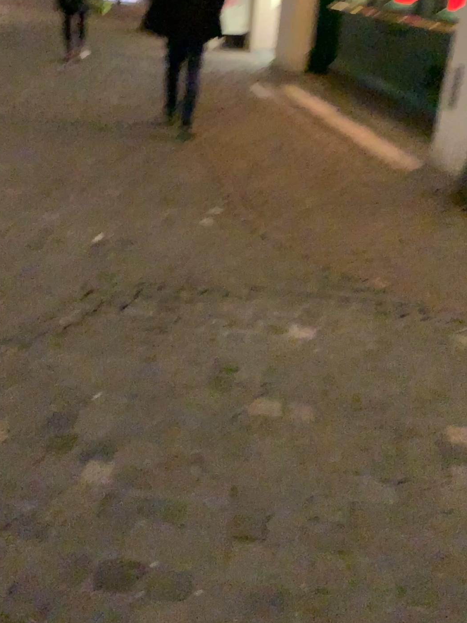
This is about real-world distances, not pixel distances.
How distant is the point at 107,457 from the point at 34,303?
3.00 ft

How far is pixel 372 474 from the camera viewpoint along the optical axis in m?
1.96

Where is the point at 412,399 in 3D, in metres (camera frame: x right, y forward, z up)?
(0.58, 2.31, -0.28)

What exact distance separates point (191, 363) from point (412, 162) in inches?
123

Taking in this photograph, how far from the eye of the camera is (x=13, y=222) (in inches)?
129

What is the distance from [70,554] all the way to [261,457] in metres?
0.59

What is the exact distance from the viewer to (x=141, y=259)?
3.07 meters

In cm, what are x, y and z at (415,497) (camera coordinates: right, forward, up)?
(48, 189, -49)

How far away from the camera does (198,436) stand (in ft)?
6.63

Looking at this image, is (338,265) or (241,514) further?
(338,265)

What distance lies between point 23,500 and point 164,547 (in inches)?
14.3

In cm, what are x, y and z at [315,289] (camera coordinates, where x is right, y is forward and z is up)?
(34, 299, 9)

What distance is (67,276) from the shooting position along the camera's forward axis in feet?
9.32

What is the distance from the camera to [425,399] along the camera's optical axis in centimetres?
232

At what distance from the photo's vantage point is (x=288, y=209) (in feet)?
12.7

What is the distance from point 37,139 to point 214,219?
1.65 metres

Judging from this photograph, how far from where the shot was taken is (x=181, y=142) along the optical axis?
16.0 ft

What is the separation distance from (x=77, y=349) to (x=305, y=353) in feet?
2.57

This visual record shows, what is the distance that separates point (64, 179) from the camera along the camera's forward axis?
3917 mm
